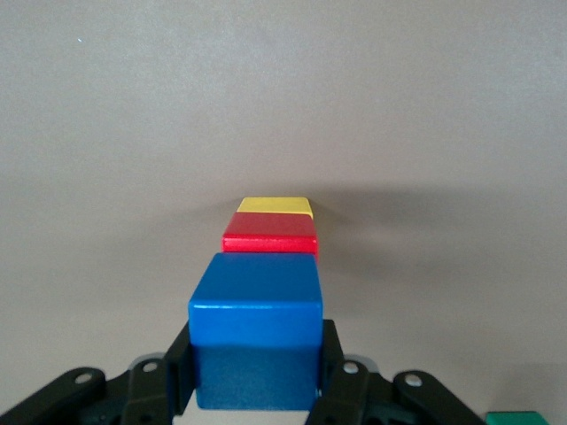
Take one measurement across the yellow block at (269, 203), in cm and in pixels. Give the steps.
Actual size ≈ 5.1 cm
Edge pixels: (242, 201), (311, 208)
Size in the image = √((311 - 242)² + (208 - 201)²) = 69 px
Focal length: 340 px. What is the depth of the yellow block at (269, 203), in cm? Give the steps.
Distance = focal length × actual size / size in the image = 340 × 5.1 / 69 = 25.1 cm
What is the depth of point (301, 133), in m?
0.254
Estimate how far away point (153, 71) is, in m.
0.242
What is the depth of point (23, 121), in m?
0.251
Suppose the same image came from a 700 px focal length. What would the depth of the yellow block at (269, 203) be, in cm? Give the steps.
Distance = focal length × actual size / size in the image = 700 × 5.1 / 69 = 51.7 cm
